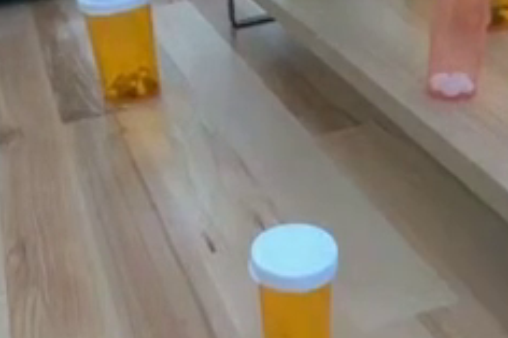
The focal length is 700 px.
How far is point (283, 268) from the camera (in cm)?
21.1
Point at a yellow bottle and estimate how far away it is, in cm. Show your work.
Pixel: (293, 255)
Opposite edges: (261, 315), (330, 315)
Span in the image = 330 - 261 = 69 px
True span ≈ 2.2 cm
Distance = focal length · true span / span in the image = 700 · 2.2 / 69 = 22.3 cm
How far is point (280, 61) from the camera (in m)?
0.48
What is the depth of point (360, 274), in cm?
29.7
